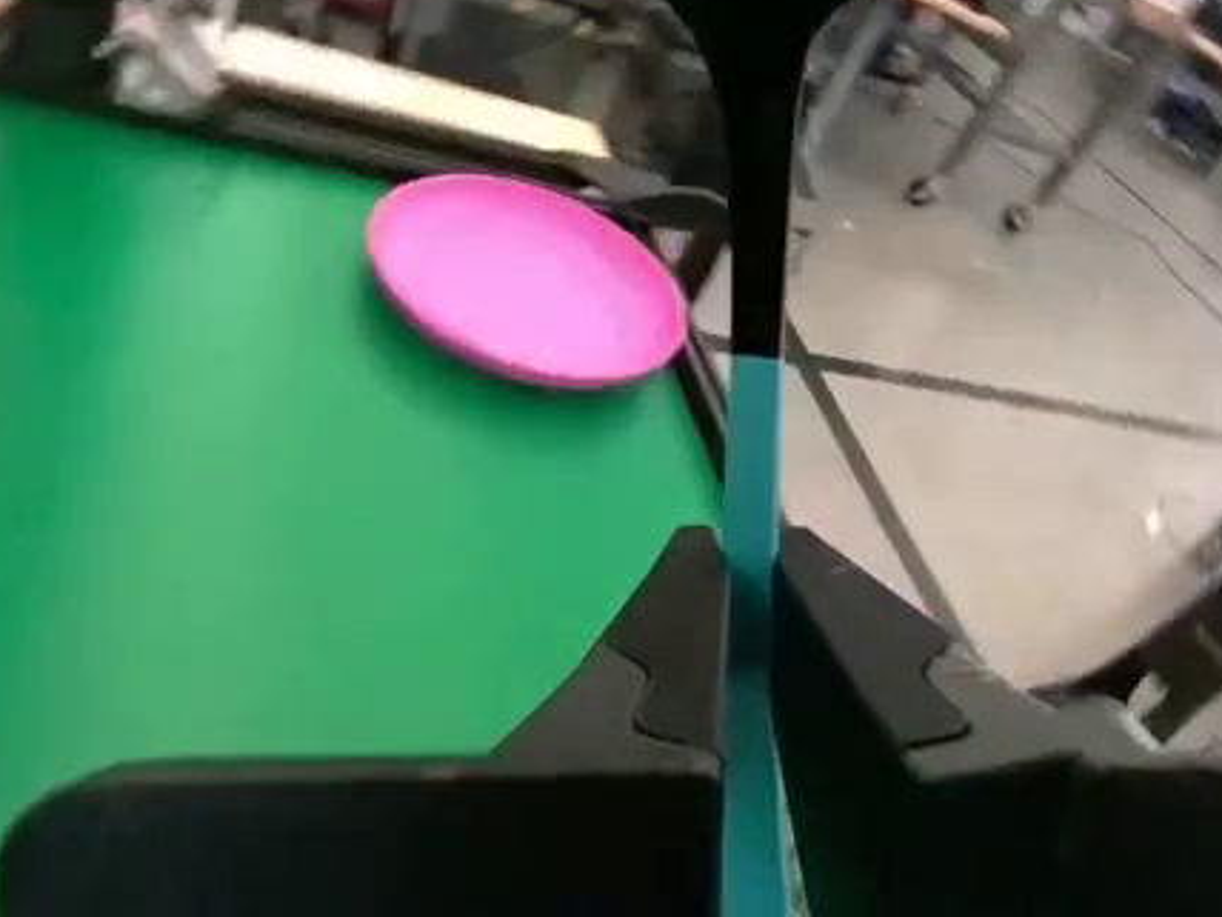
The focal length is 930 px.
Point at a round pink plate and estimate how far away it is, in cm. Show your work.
Pixel: (529, 287)
Edges: (377, 208), (671, 355)
Apparent size = sqrt((671 - 377)**2 + (355 - 208)**2) = 329 px
True size ~ 19.4 cm
Depth = focal length * true size / apparent size = 930 * 19.4 / 329 = 54.8 cm
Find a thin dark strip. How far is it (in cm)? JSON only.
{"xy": [835, 418], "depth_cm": 226.8}
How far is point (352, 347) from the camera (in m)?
0.483
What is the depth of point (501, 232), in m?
0.606
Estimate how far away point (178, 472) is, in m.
0.383
